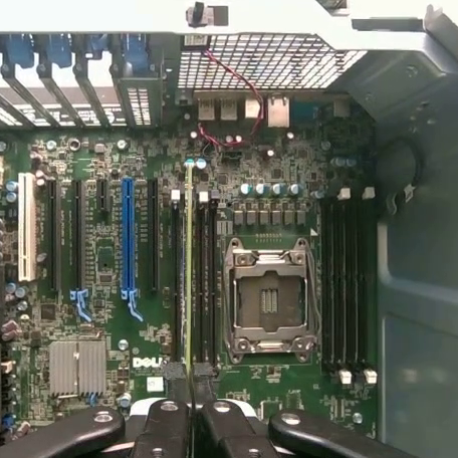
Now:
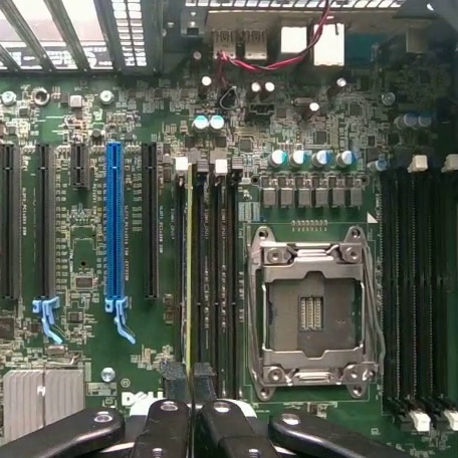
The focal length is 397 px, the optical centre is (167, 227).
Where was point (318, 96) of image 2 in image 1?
[275, 144]
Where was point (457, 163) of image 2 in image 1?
[371, 193]
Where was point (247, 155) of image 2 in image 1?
[223, 186]
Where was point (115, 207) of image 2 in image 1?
[128, 224]
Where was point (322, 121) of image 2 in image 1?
[278, 161]
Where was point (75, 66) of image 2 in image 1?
[99, 123]
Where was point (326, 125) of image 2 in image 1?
[281, 164]
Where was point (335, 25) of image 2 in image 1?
[283, 99]
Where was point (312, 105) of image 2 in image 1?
[269, 152]
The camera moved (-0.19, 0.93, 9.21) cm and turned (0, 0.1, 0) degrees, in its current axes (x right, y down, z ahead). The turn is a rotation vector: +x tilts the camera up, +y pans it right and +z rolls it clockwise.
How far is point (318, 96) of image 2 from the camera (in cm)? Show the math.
Match in image 1: (275, 144)
Lens distortion: small
With the camera's turn undone = (275, 144) rotated by (0, -0.1, 0) degrees = (274, 144)
Parallax in y = 144 - 96 = 48 px
Pixels from centre = 144 - 227 = -83 px
Depth = (focal length × move down - pixels from centre × move ahead) / parallax = (397 × 0.93 - (-83) × 9.21) / 48 = (369.21 - (-764.43)) / 48 = 1133.64 / 48 = 23.6 cm
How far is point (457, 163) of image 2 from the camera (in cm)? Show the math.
Match in image 1: (371, 193)
Lens distortion: small
With the camera's turn undone = (371, 193) rotated by (0, -0.1, 0) degrees = (370, 193)
Parallax in x = 370 - 457 = -87 px
Pixels from centre = 370 - 167 = 203 px
Depth = (focal length × move right - pixels from centre × move ahead) / parallax = (397 × (-0.19) - 203 × 9.21) / (-87) = (-75.43 - 1869.63) / (-87) = -1945.06 / (-87) = 22.4 cm
